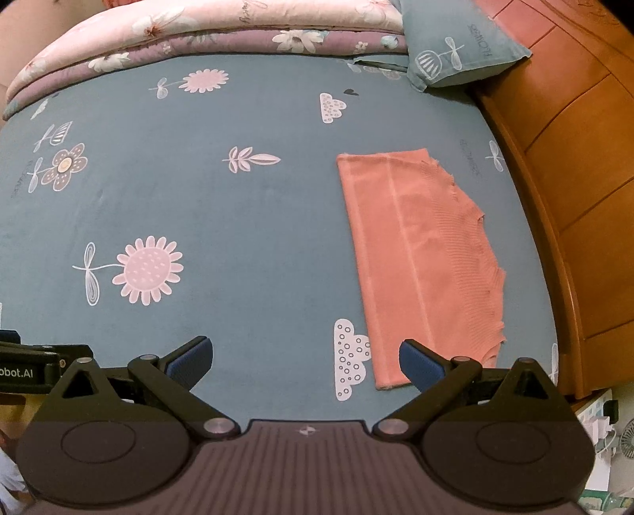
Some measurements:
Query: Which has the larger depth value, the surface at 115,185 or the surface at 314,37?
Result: the surface at 314,37
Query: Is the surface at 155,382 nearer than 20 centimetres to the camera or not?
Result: yes
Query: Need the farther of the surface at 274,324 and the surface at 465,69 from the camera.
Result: the surface at 465,69
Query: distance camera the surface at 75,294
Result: approximately 45.8 centimetres
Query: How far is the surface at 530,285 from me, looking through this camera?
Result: approximately 53.6 centimetres
